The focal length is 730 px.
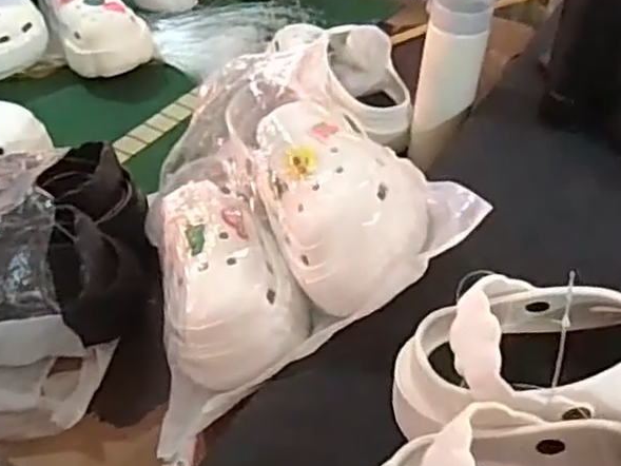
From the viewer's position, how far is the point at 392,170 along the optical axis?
573mm

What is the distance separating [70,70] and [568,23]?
2.211 ft

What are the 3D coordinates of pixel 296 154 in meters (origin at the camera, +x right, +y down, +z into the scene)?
(-0.011, -0.062, 0.577)

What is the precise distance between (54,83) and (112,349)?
508 mm

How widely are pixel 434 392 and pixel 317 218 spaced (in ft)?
0.548

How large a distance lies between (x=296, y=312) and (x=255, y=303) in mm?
40

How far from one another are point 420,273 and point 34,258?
0.310 meters

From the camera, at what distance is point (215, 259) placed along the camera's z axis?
0.581 metres

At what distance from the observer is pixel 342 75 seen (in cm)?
88.6

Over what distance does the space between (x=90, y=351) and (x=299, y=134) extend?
0.273 meters

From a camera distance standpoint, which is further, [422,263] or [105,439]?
[105,439]

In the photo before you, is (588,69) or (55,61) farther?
(55,61)

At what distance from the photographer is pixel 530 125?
775mm

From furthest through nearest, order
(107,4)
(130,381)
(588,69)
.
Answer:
1. (107,4)
2. (588,69)
3. (130,381)

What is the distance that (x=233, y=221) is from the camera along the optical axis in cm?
61.6

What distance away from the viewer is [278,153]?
585mm

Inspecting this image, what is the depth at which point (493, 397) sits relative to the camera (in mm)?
420

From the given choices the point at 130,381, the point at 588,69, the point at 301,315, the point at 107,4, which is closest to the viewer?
the point at 301,315

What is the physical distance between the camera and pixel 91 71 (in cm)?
97.8

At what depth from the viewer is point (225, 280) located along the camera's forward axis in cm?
56.5

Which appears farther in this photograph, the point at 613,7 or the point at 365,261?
the point at 613,7

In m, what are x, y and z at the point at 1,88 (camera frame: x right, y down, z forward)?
(-0.424, -0.199, 0.994)

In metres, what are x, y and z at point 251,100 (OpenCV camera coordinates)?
(-0.054, -0.120, 0.663)
